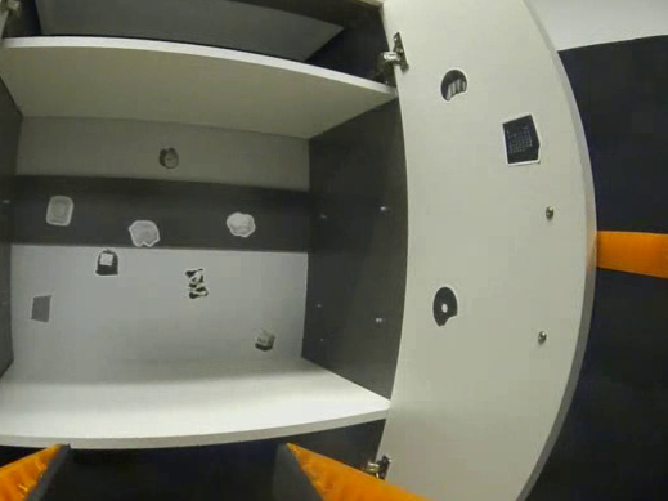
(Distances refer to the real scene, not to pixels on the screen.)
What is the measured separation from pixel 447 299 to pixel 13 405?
1.558 feet

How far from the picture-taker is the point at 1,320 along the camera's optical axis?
40.4cm

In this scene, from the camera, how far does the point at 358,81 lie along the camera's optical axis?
1.622 ft

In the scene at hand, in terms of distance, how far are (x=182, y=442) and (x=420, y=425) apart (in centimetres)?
24.9

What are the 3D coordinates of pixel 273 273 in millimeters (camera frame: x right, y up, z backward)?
(-101, -44, -685)

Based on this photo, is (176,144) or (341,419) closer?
(341,419)

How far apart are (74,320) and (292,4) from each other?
646mm

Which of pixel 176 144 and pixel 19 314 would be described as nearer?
pixel 19 314

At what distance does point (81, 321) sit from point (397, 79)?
0.605 metres

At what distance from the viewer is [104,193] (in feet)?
1.794

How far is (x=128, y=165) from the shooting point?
56.5 cm

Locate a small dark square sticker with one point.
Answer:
(523,141)

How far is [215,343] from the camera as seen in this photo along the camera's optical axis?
25.03 inches

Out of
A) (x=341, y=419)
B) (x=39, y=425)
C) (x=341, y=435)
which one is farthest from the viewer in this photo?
(x=341, y=435)

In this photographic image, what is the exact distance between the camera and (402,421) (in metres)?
0.431

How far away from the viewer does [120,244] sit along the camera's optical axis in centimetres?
55.9

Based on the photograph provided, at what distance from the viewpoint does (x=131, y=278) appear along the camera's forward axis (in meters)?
0.568

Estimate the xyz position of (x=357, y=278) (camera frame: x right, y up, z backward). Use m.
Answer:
(0.034, -0.045, -0.590)
